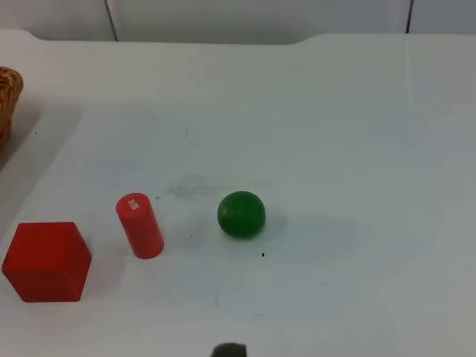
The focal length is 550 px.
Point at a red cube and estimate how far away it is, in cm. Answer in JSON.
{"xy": [48, 259], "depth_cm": 44.6}
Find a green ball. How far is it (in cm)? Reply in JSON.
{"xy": [242, 209], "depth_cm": 49.4}
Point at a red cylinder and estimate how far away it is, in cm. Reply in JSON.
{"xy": [133, 207], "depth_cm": 46.6}
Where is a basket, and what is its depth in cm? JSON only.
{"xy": [2, 81], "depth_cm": 58.9}
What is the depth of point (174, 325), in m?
0.458
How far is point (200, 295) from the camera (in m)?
0.477
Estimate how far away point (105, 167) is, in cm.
59.0
